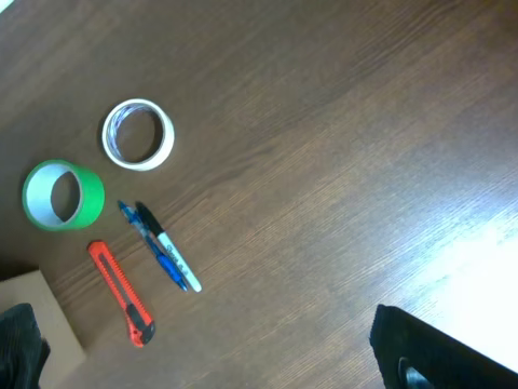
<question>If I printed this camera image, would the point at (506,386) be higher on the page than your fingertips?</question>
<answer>No.</answer>
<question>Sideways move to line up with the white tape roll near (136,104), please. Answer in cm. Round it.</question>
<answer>The left-right offset of the white tape roll near (136,104) with respect to the end effector is 10 centimeters to the left.</answer>
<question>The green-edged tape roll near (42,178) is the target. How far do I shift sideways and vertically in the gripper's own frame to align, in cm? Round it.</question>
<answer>To center the green-edged tape roll near (42,178) on the tool axis, the gripper moves 22 centimeters to the left and 10 centimeters down.</answer>
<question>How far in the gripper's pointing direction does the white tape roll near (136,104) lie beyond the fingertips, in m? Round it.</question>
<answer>Along the gripper's pointing direction, the white tape roll near (136,104) lies ahead of the fingertips by 0.39 meters.</answer>
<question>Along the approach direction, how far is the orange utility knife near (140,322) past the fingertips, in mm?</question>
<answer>The forward offset of the orange utility knife near (140,322) from the gripper's fingertips along the gripper's pointing direction is 266 millimeters.</answer>
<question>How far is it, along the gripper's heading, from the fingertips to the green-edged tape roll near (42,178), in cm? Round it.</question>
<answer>Projected onto the approach axis, the distance from the fingertips to the green-edged tape roll near (42,178) comes to 36 centimeters.</answer>
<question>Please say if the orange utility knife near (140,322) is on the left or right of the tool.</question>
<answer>Relative to my fingers, the orange utility knife near (140,322) is on my left.</answer>
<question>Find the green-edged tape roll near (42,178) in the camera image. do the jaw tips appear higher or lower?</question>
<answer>The jaw tips are lower in the camera image.</answer>
